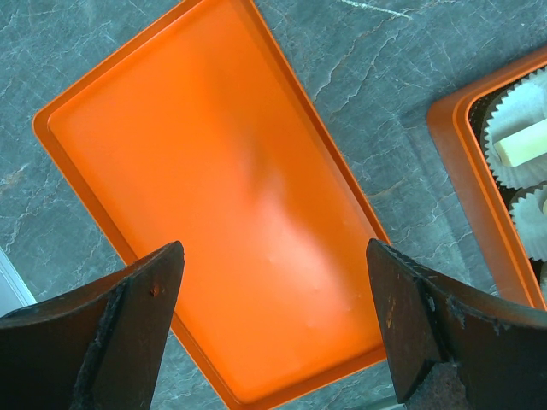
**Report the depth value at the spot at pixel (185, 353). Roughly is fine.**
Approximately 31 cm

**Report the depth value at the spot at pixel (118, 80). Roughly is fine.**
Approximately 26 cm

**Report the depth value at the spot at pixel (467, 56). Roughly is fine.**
Approximately 24 cm

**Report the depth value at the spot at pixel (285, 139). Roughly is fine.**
Approximately 26 cm

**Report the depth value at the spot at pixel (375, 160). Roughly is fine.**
Approximately 26 cm

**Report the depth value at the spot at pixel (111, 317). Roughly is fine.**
Approximately 9 cm

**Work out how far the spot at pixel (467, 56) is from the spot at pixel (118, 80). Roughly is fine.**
Approximately 26 cm

